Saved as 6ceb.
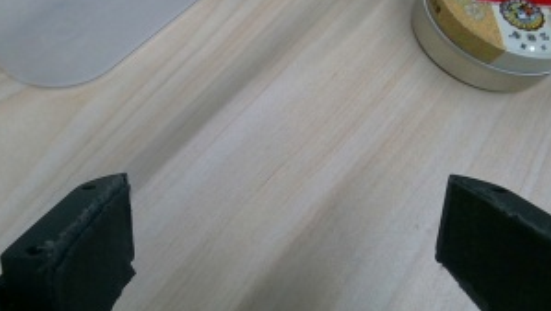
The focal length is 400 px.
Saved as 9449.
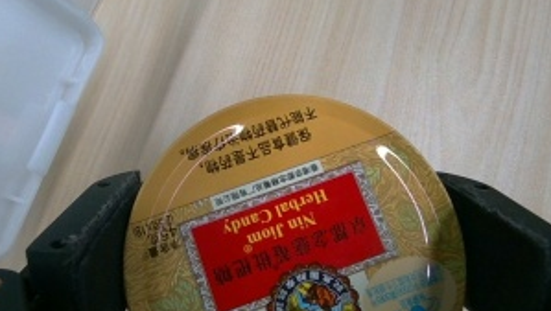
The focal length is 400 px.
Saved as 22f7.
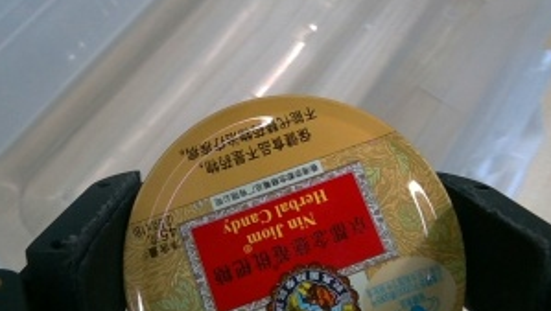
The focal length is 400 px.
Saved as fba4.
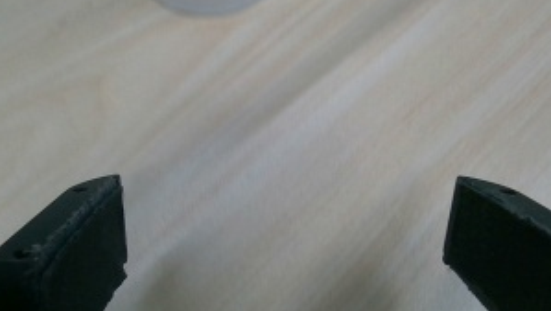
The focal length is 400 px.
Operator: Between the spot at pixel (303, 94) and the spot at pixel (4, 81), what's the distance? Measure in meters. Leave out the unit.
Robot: 0.11
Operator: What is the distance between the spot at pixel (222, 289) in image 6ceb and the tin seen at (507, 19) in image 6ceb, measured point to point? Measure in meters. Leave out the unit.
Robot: 0.15
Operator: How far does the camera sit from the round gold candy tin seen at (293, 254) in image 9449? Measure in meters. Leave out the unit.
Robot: 0.08
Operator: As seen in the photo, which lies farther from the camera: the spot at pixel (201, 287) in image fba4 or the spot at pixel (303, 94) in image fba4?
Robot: spot at pixel (303, 94) in image fba4
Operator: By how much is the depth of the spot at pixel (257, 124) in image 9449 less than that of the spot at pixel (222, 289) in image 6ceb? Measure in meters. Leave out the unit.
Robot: 0.05
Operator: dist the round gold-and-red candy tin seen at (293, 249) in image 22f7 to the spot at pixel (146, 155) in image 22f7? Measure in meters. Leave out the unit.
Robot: 0.18
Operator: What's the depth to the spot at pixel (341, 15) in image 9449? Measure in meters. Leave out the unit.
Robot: 0.19
